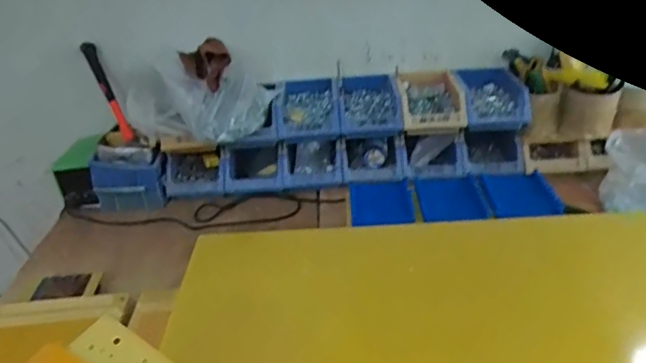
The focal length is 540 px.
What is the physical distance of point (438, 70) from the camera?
48.76 inches

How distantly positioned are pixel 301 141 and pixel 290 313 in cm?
50.5

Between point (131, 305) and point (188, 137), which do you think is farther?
point (188, 137)

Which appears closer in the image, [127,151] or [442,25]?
[127,151]

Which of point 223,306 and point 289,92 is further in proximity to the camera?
point 289,92

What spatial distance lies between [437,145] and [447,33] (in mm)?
270

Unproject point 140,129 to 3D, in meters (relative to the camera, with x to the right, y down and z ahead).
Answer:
(-0.367, -0.104, 1.077)

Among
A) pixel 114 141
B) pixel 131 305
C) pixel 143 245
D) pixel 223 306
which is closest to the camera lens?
pixel 223 306

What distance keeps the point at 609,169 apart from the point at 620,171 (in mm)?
20

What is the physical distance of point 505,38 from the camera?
1246 mm

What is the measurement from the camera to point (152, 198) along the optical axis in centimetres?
113.1

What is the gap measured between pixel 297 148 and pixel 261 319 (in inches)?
21.43

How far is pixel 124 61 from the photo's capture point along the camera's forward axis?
1.18m

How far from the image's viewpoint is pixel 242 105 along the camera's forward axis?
108.3cm

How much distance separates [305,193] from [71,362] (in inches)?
30.18

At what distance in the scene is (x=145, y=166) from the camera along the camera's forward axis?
112.3 centimetres

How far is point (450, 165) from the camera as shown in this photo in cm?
115.5

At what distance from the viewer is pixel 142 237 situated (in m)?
1.06

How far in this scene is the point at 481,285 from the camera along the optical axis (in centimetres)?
74.7

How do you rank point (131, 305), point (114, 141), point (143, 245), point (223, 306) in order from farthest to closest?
point (114, 141), point (143, 245), point (131, 305), point (223, 306)

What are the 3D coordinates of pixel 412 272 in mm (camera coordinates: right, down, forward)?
(126, 129, 755)

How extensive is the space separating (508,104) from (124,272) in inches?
33.35

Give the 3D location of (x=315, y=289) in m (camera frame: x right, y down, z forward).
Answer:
(-0.010, 0.144, 0.717)
